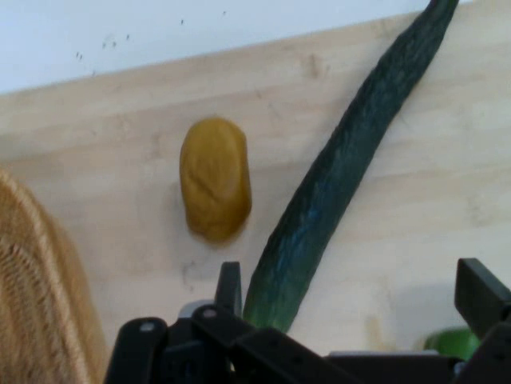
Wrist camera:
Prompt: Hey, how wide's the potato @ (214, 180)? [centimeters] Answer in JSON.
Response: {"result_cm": 4.9}

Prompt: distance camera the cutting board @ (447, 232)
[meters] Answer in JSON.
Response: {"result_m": 0.354}

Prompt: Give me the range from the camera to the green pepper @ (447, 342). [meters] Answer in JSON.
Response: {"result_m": 0.284}

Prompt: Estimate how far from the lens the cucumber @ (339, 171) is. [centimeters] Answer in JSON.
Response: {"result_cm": 33.9}

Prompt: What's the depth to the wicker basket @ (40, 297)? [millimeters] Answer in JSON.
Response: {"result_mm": 382}

